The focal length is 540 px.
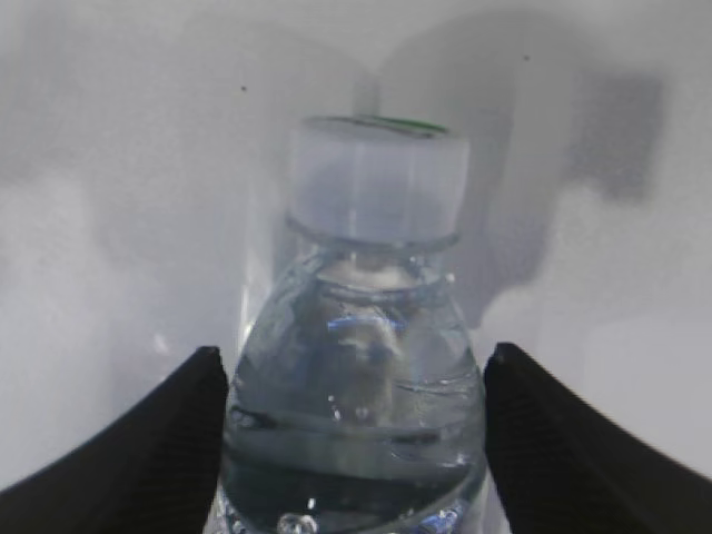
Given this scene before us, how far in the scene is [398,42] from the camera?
113 millimetres

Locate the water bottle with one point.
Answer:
[354, 368]

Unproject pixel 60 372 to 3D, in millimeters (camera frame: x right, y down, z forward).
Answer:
(-82, 35, 151)

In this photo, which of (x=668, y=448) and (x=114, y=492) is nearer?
(x=114, y=492)

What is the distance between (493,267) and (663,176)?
4.1 centimetres

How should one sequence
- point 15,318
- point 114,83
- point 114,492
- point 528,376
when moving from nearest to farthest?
point 114,492 → point 528,376 → point 114,83 → point 15,318

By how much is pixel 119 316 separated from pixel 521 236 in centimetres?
10.3

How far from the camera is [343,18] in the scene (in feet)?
0.366

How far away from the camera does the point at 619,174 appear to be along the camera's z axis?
4.75 inches

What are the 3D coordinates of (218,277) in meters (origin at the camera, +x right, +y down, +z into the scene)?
(-0.035, 0.008, 0.137)

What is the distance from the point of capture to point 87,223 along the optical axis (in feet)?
0.436

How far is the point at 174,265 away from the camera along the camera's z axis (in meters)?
0.136

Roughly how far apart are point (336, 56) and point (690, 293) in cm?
9.9

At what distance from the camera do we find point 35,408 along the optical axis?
15.7 cm

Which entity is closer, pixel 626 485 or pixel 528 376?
pixel 626 485

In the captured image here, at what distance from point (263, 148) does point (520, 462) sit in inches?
3.25

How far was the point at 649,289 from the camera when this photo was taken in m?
0.131

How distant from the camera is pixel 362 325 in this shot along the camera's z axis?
119mm
